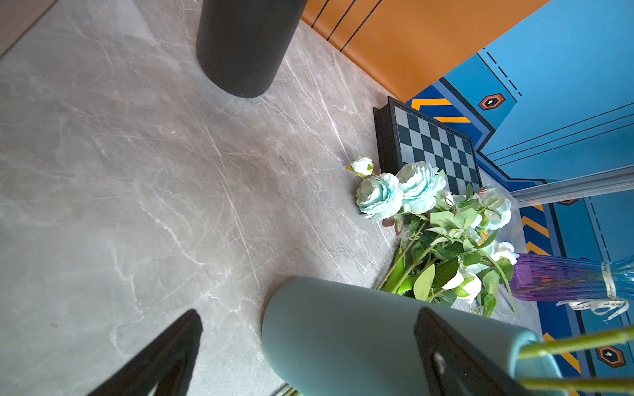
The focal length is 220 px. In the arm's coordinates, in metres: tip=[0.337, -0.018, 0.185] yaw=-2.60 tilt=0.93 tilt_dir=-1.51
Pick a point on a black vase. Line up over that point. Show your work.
Black vase: pixel (245, 29)
Where the gripper would land: (225, 292)
Offset right in the image ≈ -0.027 m (measured in the arm's xy plane; from this camera angle, the point appears right of the landing spot)
Offset up in the image ≈ 0.229 m
Image right, in the arm's axes = (cos(yaw), sin(yaw)) = (cos(-2.60), sin(-2.60)) = (-0.857, -0.516)
Image up, in the arm's axes = (-sin(yaw), cos(yaw)) = (0.516, -0.857)
Move = offset right · image right + offset up · image up = -0.027 · (-0.857, -0.516) + 0.229 · (0.516, -0.857) = (0.141, -0.182) m
New position = tip + move = (0.337, -0.018) + (0.141, -0.182) = (0.478, -0.200) m
Distance to move = √(0.141² + (-0.182)²) = 0.230 m
Lined up to begin with (within 0.02 m)? 0.230 ≥ 0.02, so no
